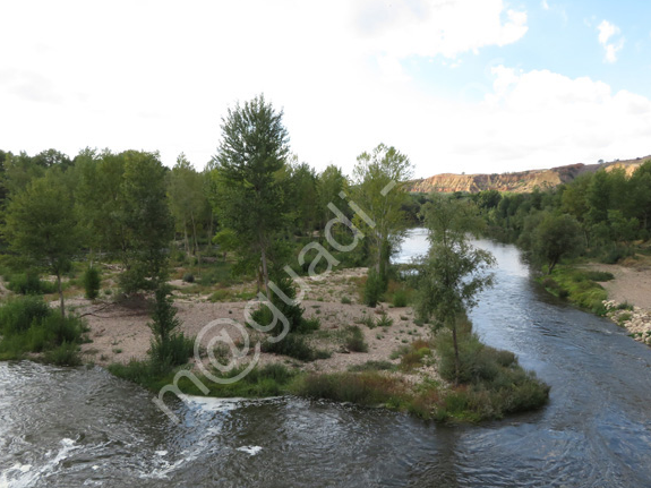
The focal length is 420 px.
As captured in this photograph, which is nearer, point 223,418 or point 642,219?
point 223,418

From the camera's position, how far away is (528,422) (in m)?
14.8

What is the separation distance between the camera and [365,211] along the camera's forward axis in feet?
133

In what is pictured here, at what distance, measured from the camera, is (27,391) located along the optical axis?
53.4 feet

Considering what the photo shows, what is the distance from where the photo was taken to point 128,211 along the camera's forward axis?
80.3 ft

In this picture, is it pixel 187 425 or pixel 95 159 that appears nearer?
pixel 187 425

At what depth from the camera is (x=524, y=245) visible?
75.0m

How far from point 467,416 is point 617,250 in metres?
55.6

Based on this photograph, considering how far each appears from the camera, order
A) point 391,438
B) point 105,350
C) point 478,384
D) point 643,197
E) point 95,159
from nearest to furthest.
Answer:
point 391,438 → point 478,384 → point 105,350 → point 95,159 → point 643,197

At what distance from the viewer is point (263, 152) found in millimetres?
21992

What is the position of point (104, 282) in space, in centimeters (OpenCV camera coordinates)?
(-1983, 352, 3799)

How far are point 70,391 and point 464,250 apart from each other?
1623cm

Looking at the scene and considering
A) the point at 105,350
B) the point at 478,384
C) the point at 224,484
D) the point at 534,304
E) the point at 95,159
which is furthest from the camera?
the point at 95,159

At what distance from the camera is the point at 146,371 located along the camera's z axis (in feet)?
58.2

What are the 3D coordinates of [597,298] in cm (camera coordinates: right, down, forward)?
(2395, 481, 3576)

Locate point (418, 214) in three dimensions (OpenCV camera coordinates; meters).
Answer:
(3.82, -1.19, 16.92)

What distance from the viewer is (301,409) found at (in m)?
15.7

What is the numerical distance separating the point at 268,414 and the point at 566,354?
55.5 feet

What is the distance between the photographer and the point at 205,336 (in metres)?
22.0

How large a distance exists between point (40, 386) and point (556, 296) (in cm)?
4115

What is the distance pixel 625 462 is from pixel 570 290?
106 feet

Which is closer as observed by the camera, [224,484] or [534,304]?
[224,484]

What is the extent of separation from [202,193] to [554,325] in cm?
4132
